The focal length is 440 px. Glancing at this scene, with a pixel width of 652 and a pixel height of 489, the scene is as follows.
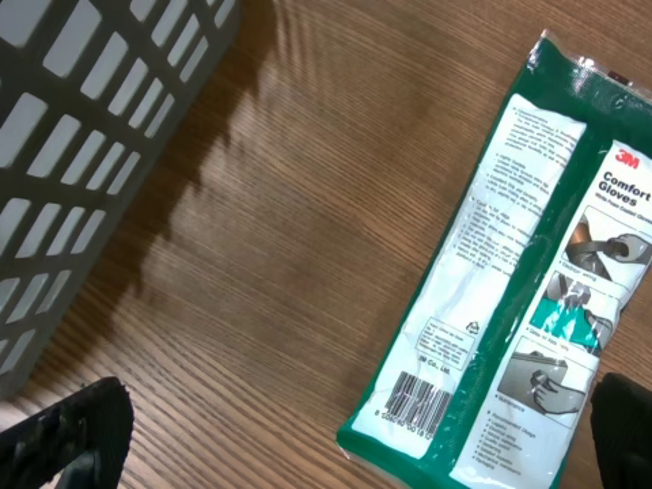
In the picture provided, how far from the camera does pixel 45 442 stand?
0.238ft

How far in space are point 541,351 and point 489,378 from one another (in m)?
0.037

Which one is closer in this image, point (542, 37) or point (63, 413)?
point (63, 413)

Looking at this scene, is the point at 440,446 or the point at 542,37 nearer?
the point at 440,446

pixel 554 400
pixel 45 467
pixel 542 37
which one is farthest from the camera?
pixel 542 37

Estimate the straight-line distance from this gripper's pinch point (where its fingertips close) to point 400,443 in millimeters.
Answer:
193

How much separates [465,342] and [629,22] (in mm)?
253

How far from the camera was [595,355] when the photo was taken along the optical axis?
25.9 cm

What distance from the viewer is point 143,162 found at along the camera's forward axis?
0.262m

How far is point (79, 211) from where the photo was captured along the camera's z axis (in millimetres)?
220

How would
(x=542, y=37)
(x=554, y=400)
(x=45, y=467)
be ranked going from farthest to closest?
(x=542, y=37) → (x=554, y=400) → (x=45, y=467)

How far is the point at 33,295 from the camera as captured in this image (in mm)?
225

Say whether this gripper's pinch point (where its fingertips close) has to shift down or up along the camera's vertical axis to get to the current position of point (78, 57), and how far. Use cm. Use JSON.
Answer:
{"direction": "up", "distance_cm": 9.9}

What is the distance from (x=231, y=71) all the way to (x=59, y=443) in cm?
27.0

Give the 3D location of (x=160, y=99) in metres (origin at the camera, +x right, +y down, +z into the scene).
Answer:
(-0.085, -0.075, 0.236)

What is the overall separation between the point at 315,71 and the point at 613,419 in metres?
0.272

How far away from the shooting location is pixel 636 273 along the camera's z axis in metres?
0.264

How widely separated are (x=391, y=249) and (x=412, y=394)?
0.091 m

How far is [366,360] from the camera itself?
0.283 metres

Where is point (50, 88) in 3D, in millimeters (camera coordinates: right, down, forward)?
(-92, -52, 156)

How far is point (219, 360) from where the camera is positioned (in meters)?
0.288

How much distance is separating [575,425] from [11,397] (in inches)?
13.89

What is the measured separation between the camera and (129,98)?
0.206 meters

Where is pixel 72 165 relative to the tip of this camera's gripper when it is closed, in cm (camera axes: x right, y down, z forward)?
(-11.3, -6.7, 9.8)

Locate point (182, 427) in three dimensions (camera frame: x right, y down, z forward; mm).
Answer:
(-90, 116, 287)

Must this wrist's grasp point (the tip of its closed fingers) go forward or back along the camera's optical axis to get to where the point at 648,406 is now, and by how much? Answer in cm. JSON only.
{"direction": "back", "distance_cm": 2.4}

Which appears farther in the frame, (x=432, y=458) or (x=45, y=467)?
(x=432, y=458)
